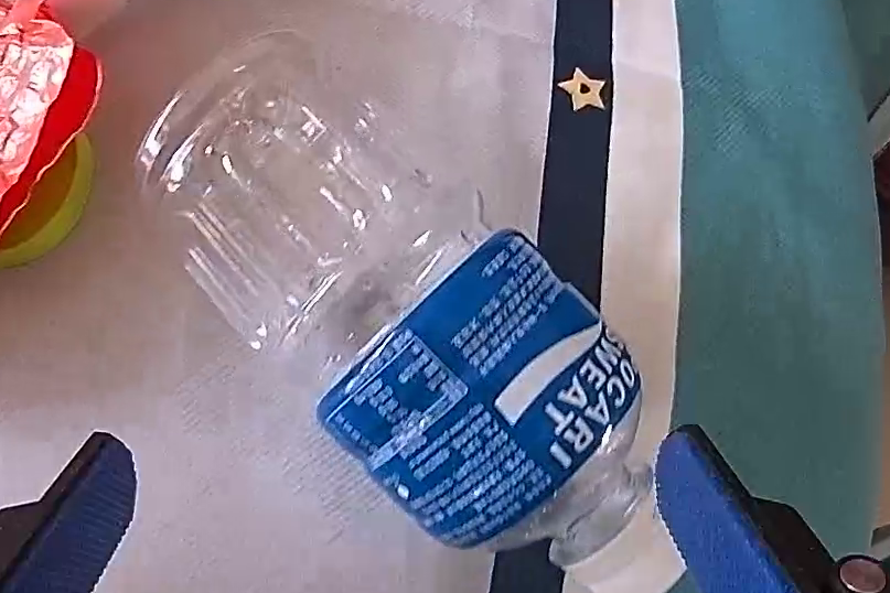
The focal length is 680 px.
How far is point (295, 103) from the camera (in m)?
0.144
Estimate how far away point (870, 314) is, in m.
0.196
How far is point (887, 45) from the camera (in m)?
0.315
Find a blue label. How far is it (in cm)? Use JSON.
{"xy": [417, 324], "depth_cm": 12.9}
